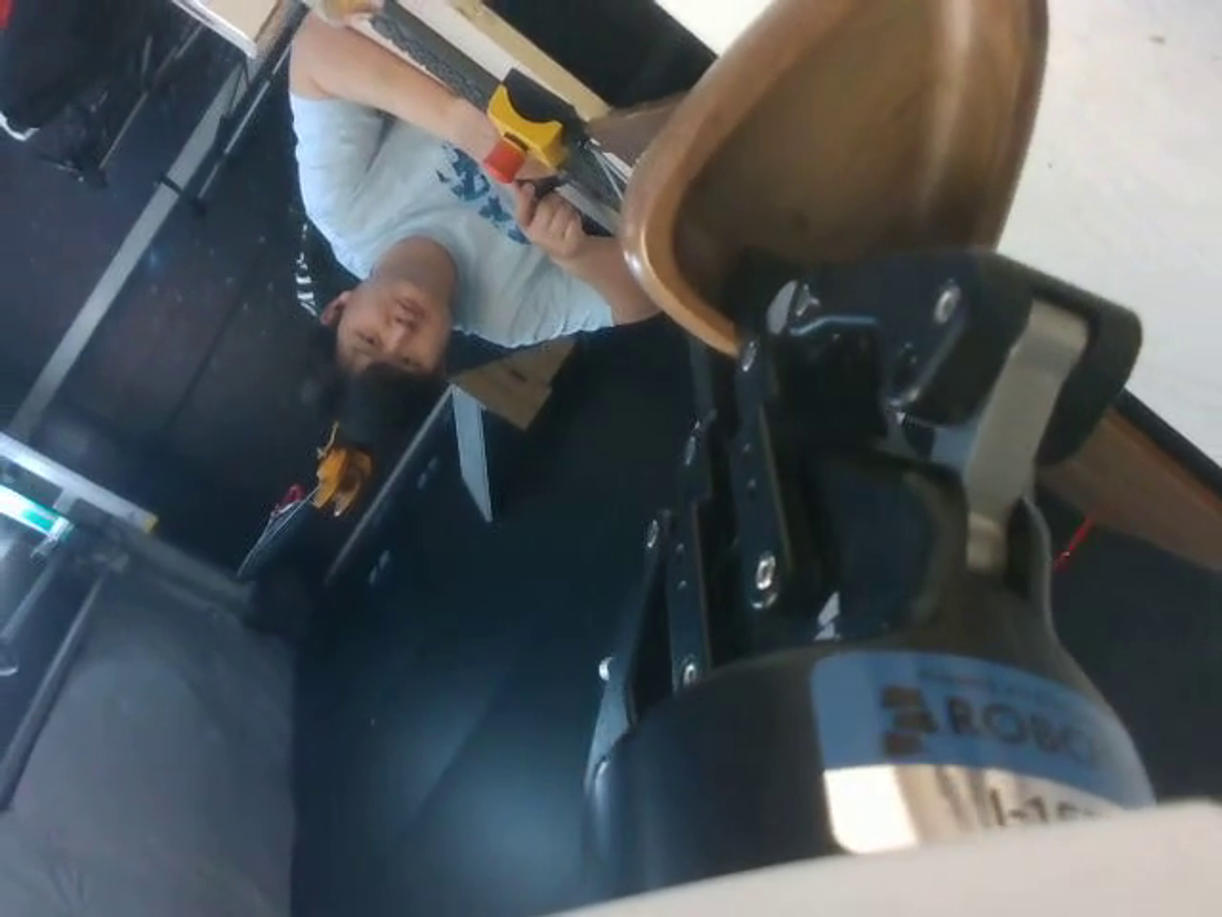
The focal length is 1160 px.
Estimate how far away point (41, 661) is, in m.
3.512
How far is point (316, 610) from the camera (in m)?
4.732
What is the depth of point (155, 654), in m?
3.965
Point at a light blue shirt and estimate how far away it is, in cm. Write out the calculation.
Position in the image: (384, 182)
Edge pixels: (297, 155), (612, 318)
Span in pixels = sqrt((612 - 297)**2 + (318 - 155)**2) = 355 px
True span ~ 52.7 cm
Depth = focal length * true span / span in pixels = 1160 * 52.7 / 355 = 172.2 cm
